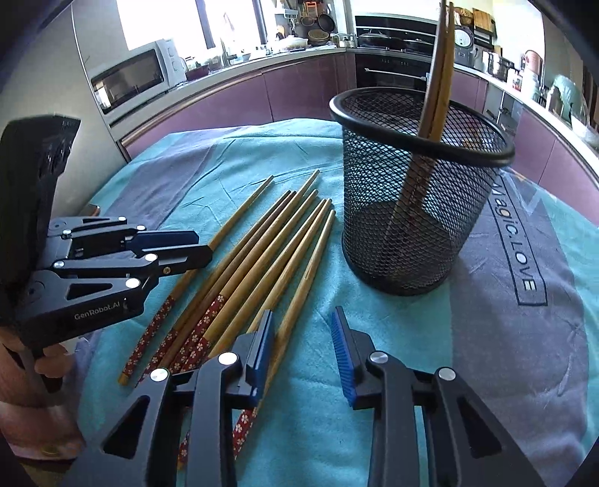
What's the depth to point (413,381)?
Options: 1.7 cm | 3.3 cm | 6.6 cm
6.6 cm
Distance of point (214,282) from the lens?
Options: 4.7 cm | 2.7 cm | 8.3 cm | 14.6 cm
14.6 cm
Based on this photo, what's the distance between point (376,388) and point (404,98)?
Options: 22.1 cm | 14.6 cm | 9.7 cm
14.6 cm
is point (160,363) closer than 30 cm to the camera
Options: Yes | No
Yes
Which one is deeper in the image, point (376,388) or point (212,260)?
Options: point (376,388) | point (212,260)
point (212,260)
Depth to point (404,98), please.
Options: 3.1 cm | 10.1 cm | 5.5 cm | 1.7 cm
10.1 cm
